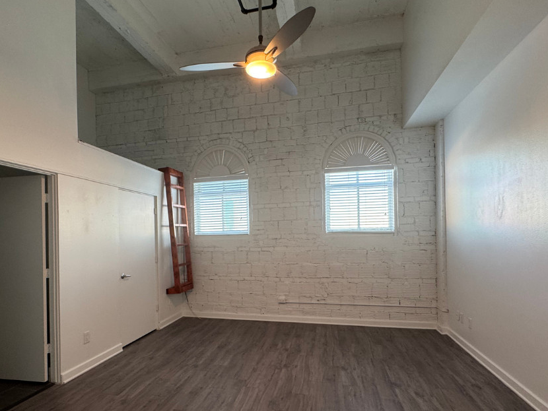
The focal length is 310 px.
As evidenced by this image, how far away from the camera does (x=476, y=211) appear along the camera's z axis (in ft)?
11.9

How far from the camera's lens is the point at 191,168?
5429 millimetres

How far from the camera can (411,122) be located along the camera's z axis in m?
4.70

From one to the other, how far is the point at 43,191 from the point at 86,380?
1911 millimetres

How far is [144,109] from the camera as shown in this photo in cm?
564

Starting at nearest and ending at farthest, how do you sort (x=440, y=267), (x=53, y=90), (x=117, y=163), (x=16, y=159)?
1. (x=16, y=159)
2. (x=53, y=90)
3. (x=117, y=163)
4. (x=440, y=267)

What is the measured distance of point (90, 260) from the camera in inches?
127

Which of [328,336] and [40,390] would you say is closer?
[40,390]

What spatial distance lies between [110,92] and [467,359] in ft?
22.7

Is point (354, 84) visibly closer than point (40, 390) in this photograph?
No

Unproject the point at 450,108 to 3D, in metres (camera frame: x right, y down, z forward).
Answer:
(2.26, -1.22, 4.32)

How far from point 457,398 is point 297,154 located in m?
3.75

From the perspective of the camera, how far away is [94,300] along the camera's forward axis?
10.5ft

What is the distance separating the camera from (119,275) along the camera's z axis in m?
3.65

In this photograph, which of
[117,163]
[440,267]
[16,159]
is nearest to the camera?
[16,159]

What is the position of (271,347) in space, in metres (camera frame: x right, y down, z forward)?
(-0.04, 1.83, 3.73)

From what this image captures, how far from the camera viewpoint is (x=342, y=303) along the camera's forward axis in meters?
4.80

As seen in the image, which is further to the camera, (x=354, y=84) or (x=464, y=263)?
(x=354, y=84)

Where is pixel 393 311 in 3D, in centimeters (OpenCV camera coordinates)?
(180, 165, 468)

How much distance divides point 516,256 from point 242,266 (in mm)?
3566

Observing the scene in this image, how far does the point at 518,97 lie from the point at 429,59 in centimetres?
110

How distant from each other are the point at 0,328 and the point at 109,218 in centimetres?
154

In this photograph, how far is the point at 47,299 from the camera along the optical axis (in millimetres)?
2736
